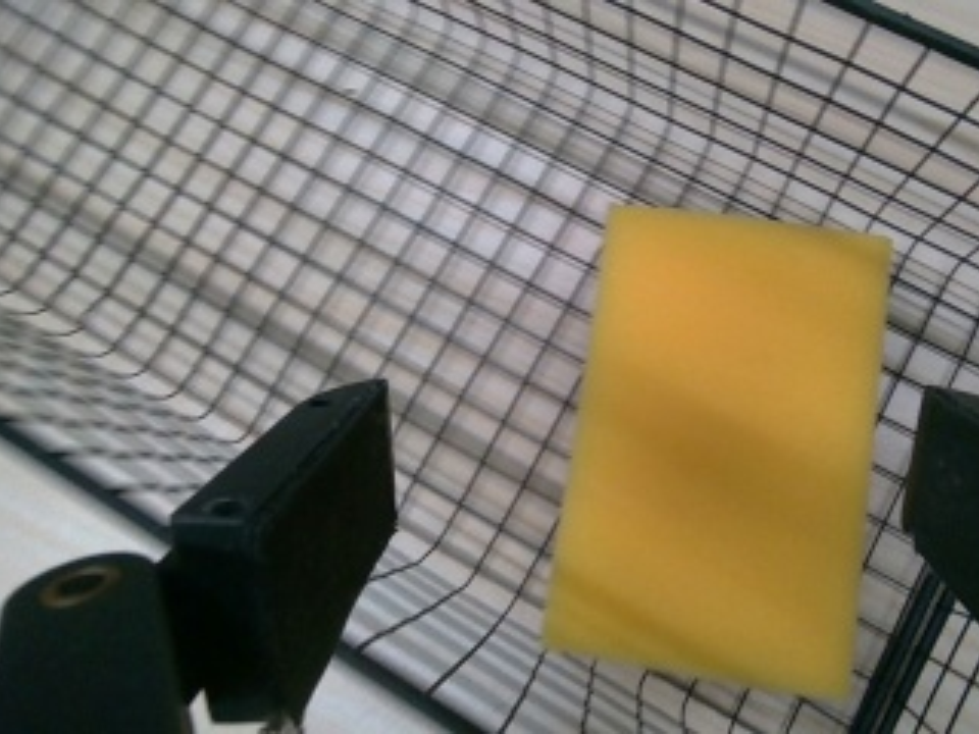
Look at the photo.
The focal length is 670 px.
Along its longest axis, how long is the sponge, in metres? Somewhere around 0.104 m.
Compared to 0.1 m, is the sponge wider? Nope.
